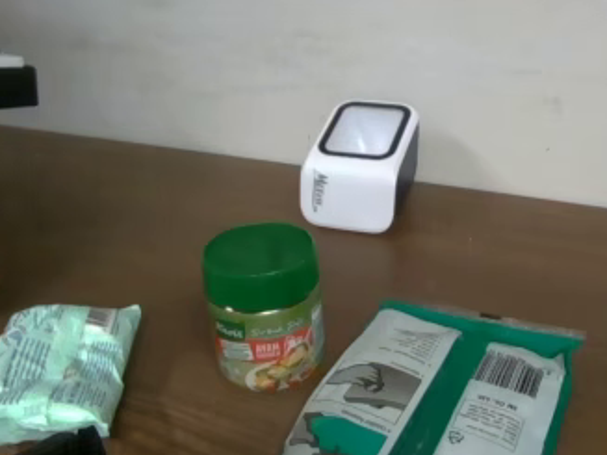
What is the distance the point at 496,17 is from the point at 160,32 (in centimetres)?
39.1

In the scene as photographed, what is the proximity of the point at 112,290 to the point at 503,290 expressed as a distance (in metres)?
0.306

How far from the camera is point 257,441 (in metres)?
0.335

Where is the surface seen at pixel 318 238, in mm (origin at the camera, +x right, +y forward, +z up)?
(15, 549, -10)

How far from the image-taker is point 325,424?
309 millimetres

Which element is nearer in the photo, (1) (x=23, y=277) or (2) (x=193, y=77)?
(1) (x=23, y=277)

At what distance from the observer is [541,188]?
0.592 metres

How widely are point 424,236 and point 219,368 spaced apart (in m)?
0.232

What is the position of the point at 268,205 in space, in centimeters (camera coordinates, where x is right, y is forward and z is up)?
(-3.3, 62.0, 2.2)

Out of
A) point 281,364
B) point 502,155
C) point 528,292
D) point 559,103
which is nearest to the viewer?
point 281,364

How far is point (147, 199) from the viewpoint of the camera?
65.2 cm

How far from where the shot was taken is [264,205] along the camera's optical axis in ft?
2.035

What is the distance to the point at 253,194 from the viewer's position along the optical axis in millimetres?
652

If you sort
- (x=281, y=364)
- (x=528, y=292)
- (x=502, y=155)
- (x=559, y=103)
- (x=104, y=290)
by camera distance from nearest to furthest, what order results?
(x=281, y=364) → (x=528, y=292) → (x=104, y=290) → (x=559, y=103) → (x=502, y=155)

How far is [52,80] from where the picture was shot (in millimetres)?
845

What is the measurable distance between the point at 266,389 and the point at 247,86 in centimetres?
43.1

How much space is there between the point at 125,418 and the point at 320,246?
233 mm

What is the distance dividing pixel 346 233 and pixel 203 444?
266mm

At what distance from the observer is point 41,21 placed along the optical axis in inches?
31.94

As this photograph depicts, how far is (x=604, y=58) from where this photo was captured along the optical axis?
1.686 ft

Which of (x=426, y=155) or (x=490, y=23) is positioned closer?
(x=490, y=23)

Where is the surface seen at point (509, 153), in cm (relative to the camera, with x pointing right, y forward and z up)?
(21.0, 59.2, 7.6)

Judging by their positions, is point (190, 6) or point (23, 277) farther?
point (190, 6)
